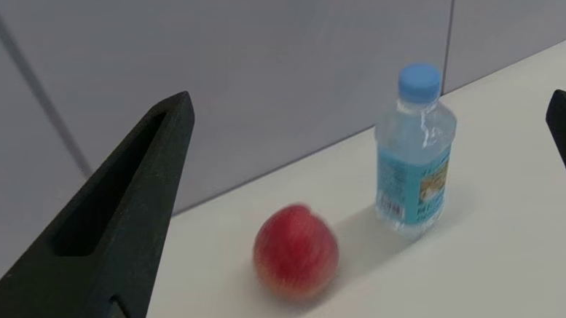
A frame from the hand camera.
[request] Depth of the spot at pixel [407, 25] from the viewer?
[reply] About 49.1 cm
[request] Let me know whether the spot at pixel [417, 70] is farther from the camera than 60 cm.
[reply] No
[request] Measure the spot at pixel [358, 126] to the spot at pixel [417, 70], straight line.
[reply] About 21.0 cm
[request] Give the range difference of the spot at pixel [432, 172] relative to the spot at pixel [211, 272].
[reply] About -7.9 cm
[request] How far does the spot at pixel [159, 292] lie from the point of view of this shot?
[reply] About 45.9 cm
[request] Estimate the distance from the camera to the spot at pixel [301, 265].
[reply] About 39.1 cm
